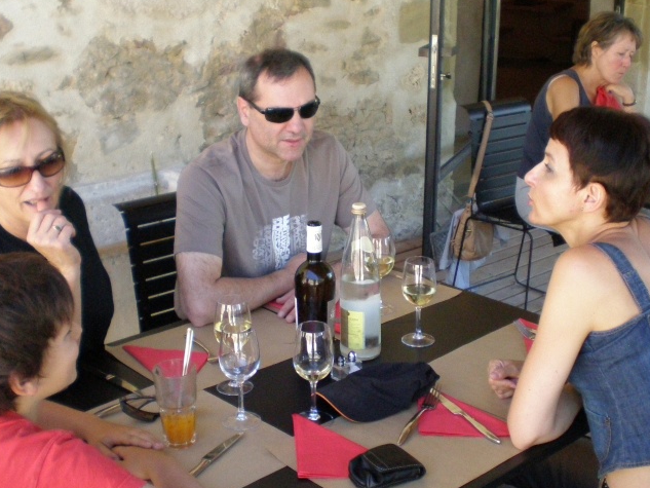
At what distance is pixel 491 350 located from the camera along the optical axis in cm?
206

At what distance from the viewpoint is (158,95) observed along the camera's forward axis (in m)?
3.91

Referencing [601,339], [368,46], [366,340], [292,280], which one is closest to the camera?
[601,339]

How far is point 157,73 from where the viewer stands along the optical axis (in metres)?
3.88

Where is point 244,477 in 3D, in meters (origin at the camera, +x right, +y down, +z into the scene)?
(-0.14, 0.42, 1.55)

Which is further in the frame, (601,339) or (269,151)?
(269,151)

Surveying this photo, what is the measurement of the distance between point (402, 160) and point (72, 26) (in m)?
2.24

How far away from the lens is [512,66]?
9.96 metres

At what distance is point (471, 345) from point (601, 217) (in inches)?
18.3

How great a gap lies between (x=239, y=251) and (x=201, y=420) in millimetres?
929

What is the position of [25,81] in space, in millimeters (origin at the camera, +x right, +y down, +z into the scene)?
(-1213, -657, 3478)

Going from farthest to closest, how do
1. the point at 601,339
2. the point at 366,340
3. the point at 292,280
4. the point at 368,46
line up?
1. the point at 368,46
2. the point at 292,280
3. the point at 366,340
4. the point at 601,339

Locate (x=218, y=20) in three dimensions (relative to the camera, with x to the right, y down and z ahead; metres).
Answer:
(-0.50, -1.04, 4.03)

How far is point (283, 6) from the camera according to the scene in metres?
4.28

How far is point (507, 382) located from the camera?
6.00 feet

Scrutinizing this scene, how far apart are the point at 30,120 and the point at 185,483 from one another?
44.3 inches

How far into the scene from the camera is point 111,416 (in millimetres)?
1789

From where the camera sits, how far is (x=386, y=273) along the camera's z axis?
96.8 inches

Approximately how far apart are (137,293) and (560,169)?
148cm

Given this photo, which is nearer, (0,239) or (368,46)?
(0,239)

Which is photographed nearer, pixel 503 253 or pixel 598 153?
pixel 598 153

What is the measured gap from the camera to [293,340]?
7.02 ft

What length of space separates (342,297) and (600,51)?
2.65 metres
